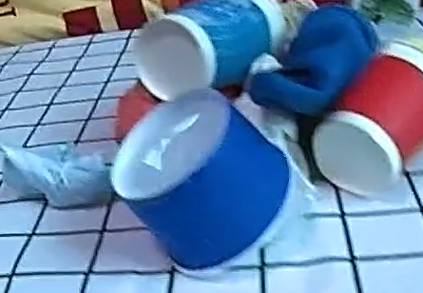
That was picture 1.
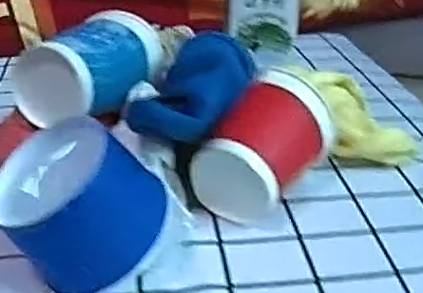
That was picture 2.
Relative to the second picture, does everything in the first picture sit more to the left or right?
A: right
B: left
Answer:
A
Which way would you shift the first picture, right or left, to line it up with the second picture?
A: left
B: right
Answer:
A
